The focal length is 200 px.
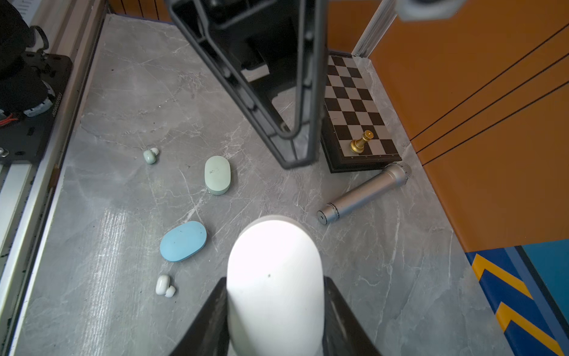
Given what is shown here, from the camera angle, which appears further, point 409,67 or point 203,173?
point 409,67

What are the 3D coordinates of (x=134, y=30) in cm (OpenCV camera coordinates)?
(-32.5, -30.0, 41.8)

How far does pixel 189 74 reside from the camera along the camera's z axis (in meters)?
0.415

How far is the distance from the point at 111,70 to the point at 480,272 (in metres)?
0.829

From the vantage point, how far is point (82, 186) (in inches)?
10.95

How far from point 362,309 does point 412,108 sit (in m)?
0.494

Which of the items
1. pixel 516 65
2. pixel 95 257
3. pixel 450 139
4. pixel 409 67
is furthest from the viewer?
pixel 409 67

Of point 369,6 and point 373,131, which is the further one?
point 369,6

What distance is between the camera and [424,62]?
1.726 ft

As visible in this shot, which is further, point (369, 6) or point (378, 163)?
point (369, 6)

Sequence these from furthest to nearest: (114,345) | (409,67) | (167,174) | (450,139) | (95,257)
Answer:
(409,67) → (450,139) → (167,174) → (95,257) → (114,345)

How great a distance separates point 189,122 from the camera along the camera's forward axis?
37.1cm

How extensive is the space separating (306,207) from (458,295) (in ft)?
1.065

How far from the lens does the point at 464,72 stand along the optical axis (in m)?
0.451

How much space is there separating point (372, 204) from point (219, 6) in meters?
0.417

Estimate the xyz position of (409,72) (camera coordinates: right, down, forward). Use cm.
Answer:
(34.3, -27.3, 56.6)

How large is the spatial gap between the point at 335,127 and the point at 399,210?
0.691ft

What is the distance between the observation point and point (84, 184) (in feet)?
0.918

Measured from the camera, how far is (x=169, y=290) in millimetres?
257

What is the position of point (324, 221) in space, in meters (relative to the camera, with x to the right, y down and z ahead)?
(0.068, 0.069, 0.359)

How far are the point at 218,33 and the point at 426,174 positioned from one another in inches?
23.85

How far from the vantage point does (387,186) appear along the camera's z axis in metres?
0.413

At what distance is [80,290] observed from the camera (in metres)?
0.237
